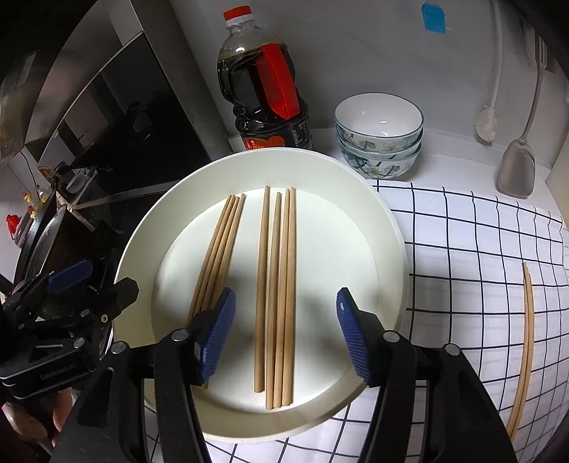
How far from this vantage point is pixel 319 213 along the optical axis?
243 mm

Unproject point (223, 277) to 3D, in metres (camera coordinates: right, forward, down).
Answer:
(-0.067, 0.225, 0.036)

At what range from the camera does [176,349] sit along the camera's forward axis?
66mm

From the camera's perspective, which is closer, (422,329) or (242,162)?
(422,329)

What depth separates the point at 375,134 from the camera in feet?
0.783

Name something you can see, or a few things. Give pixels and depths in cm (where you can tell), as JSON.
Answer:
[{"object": "checked cloth", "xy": [462, 249], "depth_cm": 20.0}, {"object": "spatula", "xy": [517, 171]}, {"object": "white round plate", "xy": [391, 232], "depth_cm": 15.5}]

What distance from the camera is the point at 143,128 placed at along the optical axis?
0.277m

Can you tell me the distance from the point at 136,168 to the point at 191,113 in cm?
20.0

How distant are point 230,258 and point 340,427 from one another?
0.211 m

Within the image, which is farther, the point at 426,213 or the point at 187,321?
the point at 426,213

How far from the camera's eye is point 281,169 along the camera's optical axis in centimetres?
25.3

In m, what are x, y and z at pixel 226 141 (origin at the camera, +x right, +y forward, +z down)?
(-0.111, 0.371, -0.191)

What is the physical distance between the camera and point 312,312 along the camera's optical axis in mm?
189

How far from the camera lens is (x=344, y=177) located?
20.2 cm

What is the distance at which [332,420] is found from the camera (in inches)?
5.80

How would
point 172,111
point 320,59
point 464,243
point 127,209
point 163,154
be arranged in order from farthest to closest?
point 127,209
point 163,154
point 172,111
point 320,59
point 464,243

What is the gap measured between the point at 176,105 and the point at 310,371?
0.364 metres

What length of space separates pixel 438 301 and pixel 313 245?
15.0 cm
